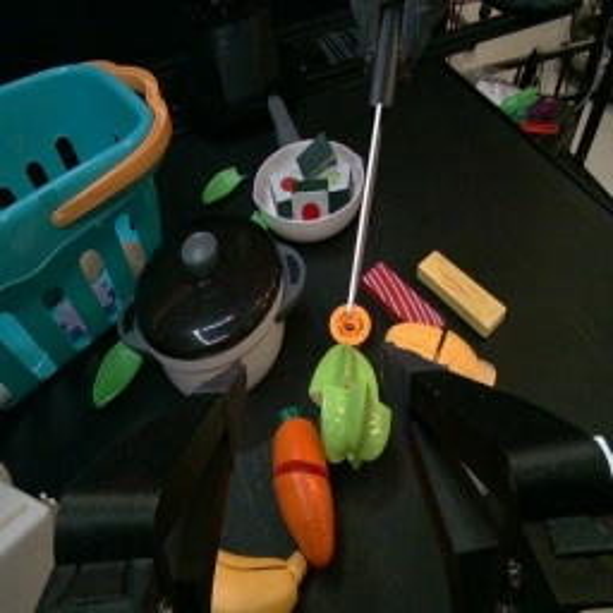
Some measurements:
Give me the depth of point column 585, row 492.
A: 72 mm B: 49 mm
A
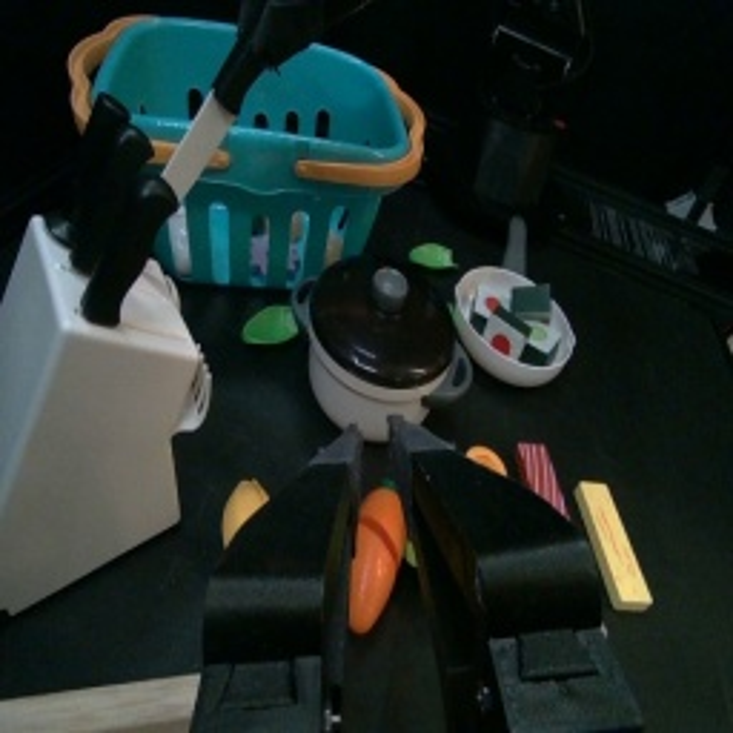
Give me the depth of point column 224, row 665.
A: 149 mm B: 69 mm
B
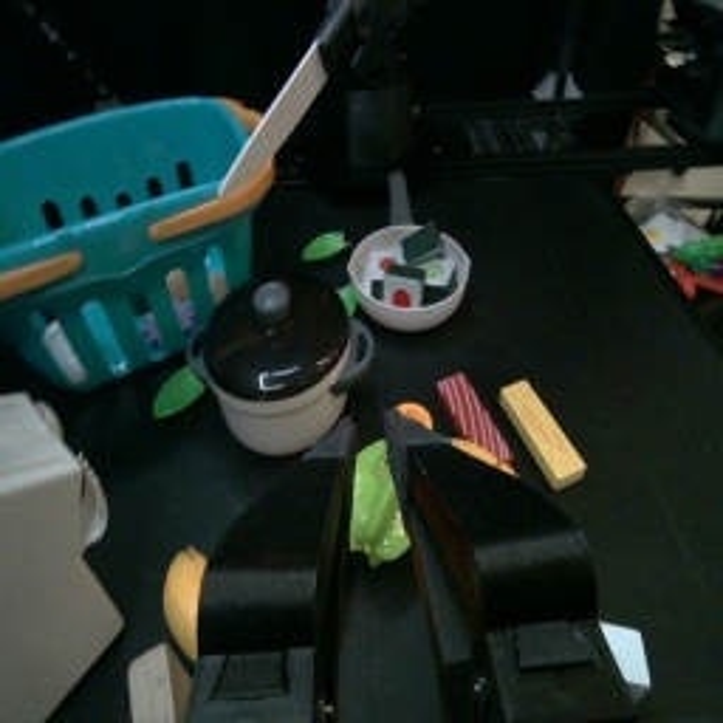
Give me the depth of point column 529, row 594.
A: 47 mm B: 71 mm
B
